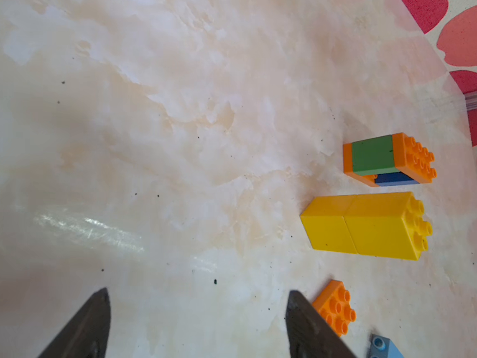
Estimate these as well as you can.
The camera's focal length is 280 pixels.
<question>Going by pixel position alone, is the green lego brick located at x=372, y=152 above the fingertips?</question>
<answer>Yes.</answer>
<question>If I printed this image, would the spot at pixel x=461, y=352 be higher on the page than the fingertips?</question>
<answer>No.</answer>
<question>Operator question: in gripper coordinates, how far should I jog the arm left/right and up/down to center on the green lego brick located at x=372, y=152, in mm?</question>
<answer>Move the gripper 176 mm to the right and 48 mm down.</answer>
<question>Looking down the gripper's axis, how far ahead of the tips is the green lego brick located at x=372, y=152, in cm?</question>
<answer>Looks like 19 cm.</answer>
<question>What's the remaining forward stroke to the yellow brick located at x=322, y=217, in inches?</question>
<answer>4 in more.</answer>
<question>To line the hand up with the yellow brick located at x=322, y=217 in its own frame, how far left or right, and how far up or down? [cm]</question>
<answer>In the gripper frame, pointing the fingers straight at the yellow brick located at x=322, y=217 calls for a shift of 10 cm to the right and 6 cm down.</answer>
